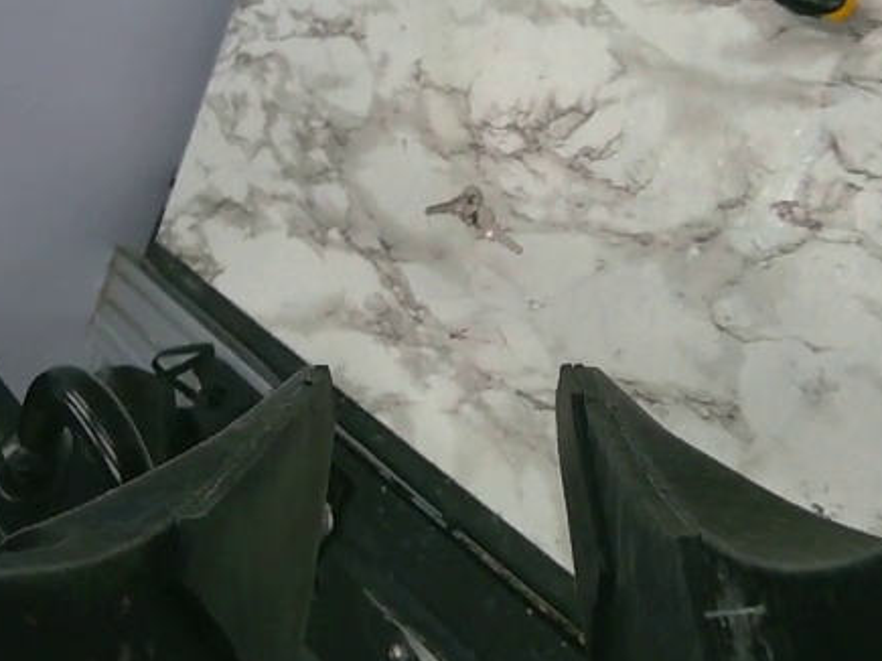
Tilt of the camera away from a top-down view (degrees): 42
